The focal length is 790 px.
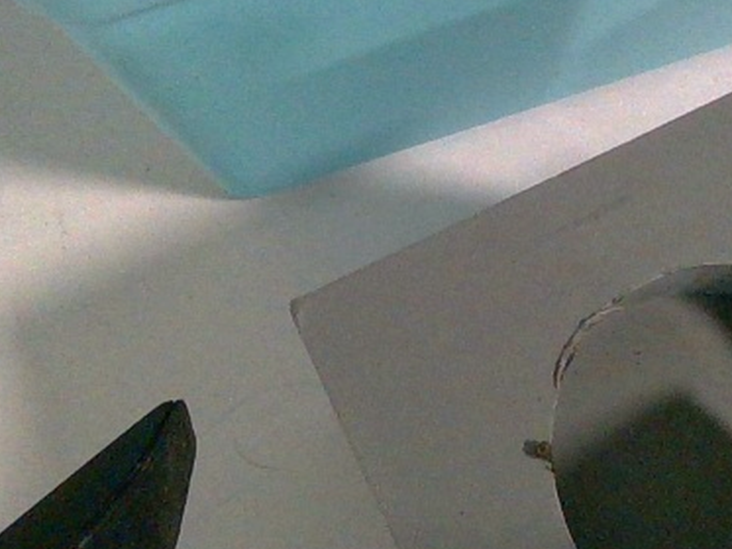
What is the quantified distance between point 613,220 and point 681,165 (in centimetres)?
1.3

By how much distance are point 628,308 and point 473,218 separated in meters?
0.03

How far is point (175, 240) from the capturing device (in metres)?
0.20

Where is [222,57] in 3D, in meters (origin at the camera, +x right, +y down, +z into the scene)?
(-0.024, -0.036, 0.131)

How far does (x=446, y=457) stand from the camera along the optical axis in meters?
0.10

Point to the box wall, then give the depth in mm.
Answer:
(444, 20), 141 mm

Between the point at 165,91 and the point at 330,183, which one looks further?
the point at 330,183

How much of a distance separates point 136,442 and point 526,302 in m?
0.05

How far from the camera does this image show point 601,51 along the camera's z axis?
0.18 meters

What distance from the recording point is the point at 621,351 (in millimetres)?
110

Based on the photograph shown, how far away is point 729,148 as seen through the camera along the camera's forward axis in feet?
0.35

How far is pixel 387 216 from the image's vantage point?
19.5 cm

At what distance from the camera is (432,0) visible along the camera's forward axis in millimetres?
133

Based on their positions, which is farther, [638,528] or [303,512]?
[303,512]

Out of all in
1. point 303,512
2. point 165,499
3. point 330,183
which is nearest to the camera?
point 165,499

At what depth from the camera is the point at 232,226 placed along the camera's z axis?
19.8cm

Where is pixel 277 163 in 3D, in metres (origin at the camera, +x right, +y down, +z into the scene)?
(-0.020, -0.026, 0.182)
